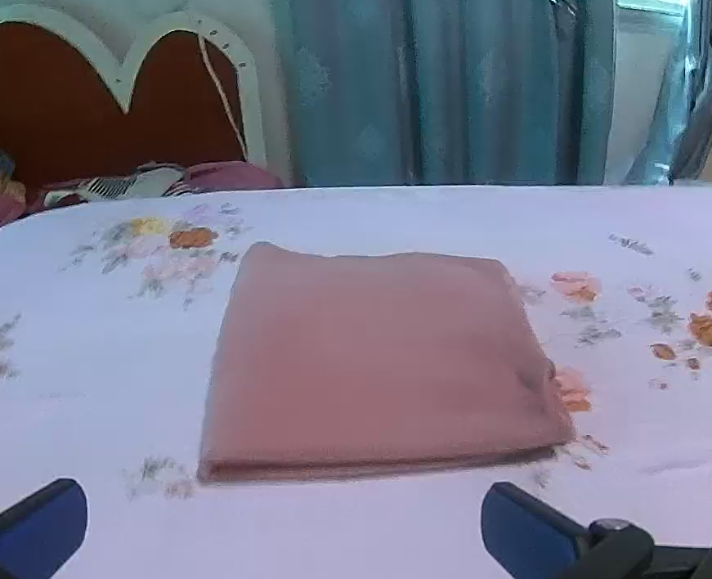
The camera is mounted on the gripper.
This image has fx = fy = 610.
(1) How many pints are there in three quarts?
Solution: There are six pints in three quarts.
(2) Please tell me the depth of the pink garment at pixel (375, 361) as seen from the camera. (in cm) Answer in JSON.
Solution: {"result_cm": 43.9}
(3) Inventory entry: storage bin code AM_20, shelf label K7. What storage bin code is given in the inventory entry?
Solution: The storage bin code is AM_20.
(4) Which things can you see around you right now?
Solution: I can see a folded pink cloth, a white floral sheet, a reddish-brown headboard with a white border, blue-green curtains and the dark tips of a gripper.
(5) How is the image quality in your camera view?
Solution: The picture is somewhat soft and grainy, but it is bright enough to make out the main things.
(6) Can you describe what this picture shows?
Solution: A neatly folded pink cloth lies on a white surface covered in a floral print, with a curved headboard and curtains in the background and gripper fingers at the bottom edge.
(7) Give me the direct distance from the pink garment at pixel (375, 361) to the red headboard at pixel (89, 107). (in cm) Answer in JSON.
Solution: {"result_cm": 147.6}
